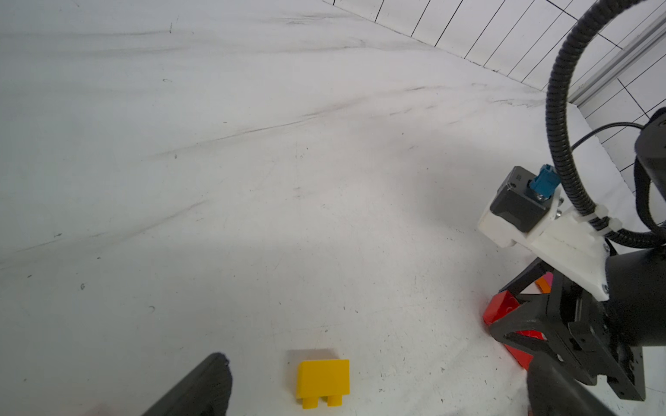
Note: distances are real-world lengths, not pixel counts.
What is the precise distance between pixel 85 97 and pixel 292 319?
21.7 centimetres

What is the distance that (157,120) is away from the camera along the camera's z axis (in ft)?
0.83

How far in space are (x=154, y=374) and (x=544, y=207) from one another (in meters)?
0.25

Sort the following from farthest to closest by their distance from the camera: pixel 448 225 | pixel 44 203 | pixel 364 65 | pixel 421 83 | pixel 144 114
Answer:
pixel 421 83 → pixel 364 65 → pixel 448 225 → pixel 144 114 → pixel 44 203

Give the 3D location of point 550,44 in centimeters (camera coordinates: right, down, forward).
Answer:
(46.2, -32.7, 55.0)

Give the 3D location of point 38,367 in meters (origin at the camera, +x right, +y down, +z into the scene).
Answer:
(-0.142, 0.073, 0.169)

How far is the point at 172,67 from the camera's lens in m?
0.28

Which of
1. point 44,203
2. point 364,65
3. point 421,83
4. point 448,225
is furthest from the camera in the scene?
point 421,83

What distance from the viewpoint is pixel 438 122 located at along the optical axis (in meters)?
0.39

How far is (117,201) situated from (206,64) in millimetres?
151

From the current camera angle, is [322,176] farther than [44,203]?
Yes

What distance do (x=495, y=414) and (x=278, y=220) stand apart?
231 mm

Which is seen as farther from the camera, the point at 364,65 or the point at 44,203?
the point at 364,65

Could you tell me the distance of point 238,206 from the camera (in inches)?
9.48

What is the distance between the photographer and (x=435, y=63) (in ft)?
1.56

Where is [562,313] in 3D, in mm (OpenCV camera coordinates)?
(156, 67, 178)

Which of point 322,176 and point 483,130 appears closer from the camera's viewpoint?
point 322,176

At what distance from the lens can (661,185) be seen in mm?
122

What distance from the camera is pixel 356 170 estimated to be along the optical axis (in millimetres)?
300

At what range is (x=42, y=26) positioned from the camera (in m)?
0.26

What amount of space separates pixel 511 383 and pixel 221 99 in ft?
1.17

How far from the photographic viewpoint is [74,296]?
0.611 ft

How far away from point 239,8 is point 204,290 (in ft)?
1.02
